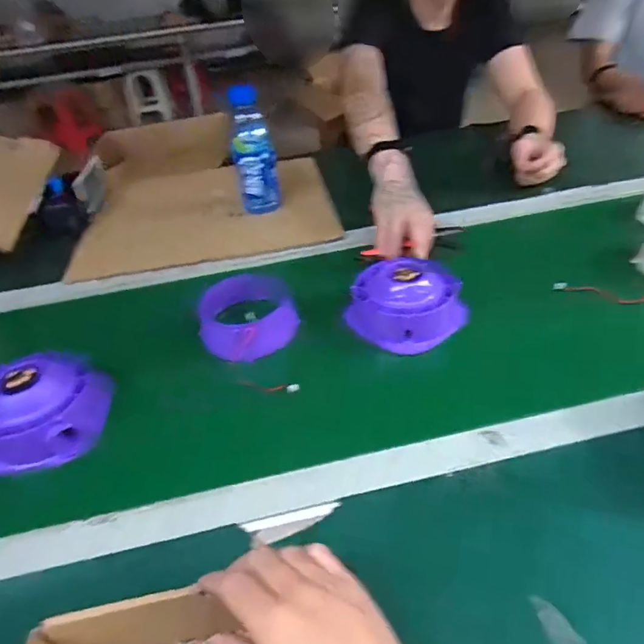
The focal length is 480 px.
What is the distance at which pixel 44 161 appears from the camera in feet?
3.496

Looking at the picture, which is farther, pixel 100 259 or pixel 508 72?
pixel 508 72

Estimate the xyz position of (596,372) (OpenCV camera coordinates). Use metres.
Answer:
(0.377, 0.069, 0.663)

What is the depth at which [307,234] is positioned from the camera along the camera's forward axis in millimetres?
985

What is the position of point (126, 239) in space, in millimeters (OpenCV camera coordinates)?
(-341, -145, 840)

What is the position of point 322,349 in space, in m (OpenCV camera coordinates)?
(0.001, 0.043, 0.759)

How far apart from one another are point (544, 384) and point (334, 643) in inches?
21.46

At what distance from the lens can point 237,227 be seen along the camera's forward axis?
3.065 feet

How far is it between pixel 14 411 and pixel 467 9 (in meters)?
1.188

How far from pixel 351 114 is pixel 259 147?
0.168 m

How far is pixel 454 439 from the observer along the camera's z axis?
0.480 m

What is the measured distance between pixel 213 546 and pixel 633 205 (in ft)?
2.685

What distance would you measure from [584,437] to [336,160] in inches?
41.32

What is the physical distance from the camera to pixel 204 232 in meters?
0.912

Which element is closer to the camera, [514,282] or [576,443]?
[576,443]

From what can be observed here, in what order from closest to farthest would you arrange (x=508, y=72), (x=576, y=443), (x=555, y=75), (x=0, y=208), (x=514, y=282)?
(x=576, y=443), (x=514, y=282), (x=0, y=208), (x=508, y=72), (x=555, y=75)

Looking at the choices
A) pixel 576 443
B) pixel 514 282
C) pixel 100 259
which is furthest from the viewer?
pixel 100 259

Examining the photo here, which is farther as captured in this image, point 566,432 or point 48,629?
point 566,432

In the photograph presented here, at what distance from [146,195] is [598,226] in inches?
30.11

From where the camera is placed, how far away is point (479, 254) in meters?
0.770

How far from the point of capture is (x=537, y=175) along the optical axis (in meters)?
0.858

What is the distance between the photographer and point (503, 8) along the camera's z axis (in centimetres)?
112.0

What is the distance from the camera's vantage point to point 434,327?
0.589 metres
